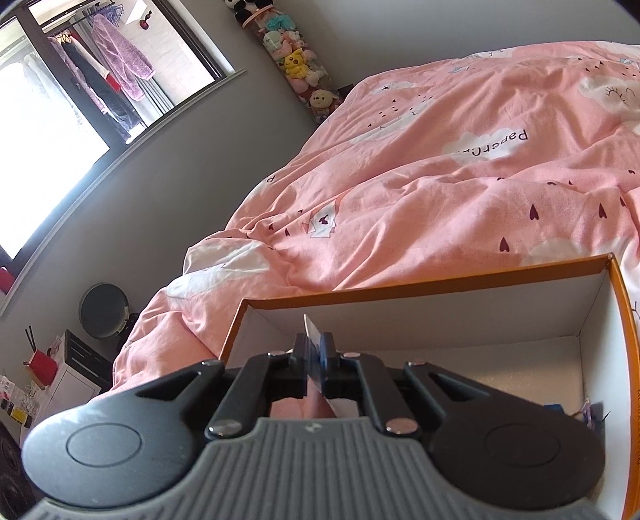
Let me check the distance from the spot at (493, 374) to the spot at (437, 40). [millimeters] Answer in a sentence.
A string stretched from the spot at (493, 374) to the spot at (437, 40) would measure 1893 millimeters.
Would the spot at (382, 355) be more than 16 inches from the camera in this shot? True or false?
false
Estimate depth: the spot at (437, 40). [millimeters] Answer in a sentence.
The spot at (437, 40) has a depth from the camera of 1284 millimeters.
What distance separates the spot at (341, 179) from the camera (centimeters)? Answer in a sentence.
The z-distance from the camera to the spot at (341, 179) is 52.6 centimeters.
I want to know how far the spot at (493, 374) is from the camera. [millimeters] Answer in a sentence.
The camera sees the spot at (493, 374) at a depth of 216 millimeters.
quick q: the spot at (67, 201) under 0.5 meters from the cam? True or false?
false
